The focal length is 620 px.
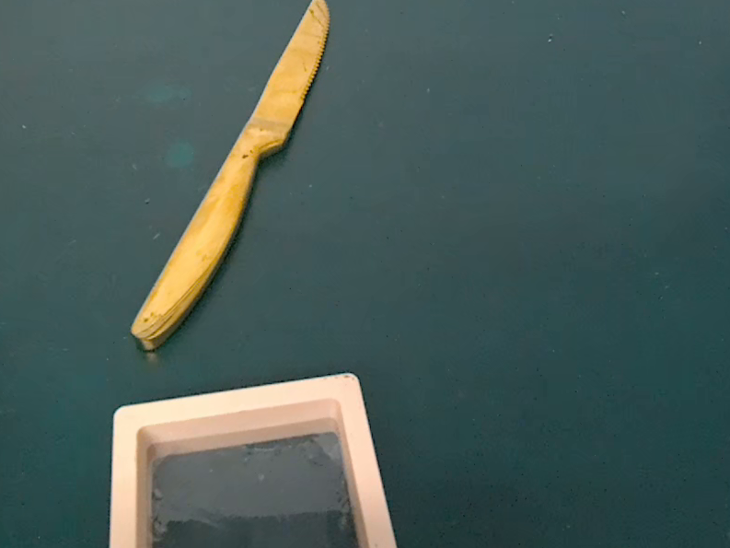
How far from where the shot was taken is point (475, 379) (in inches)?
8.38

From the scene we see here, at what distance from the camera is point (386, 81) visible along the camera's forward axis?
319 millimetres

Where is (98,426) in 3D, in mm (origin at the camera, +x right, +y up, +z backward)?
(-85, -45, -182)

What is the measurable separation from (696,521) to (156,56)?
0.292 m

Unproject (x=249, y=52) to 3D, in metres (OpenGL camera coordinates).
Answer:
(-0.063, 0.107, -0.324)

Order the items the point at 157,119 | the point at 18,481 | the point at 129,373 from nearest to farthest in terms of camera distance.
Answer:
1. the point at 18,481
2. the point at 129,373
3. the point at 157,119

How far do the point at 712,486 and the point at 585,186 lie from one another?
124mm

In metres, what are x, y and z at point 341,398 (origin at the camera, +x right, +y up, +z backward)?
(-0.008, -0.034, -0.180)

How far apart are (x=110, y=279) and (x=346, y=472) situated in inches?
4.32

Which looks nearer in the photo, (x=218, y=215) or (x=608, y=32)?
(x=218, y=215)

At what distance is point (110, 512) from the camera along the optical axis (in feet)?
0.544

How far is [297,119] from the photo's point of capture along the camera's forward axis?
293mm

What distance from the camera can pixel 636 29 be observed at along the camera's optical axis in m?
0.375

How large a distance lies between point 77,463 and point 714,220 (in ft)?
0.840

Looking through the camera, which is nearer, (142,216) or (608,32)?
(142,216)

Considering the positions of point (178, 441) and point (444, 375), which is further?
point (444, 375)

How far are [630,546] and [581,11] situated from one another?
11.38 inches

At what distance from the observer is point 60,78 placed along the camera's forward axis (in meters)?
0.295

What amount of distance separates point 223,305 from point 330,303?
0.039m

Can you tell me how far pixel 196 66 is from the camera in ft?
1.023

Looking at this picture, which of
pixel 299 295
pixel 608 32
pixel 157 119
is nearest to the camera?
pixel 299 295

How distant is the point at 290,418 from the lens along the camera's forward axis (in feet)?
0.593

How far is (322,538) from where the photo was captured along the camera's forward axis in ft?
0.562
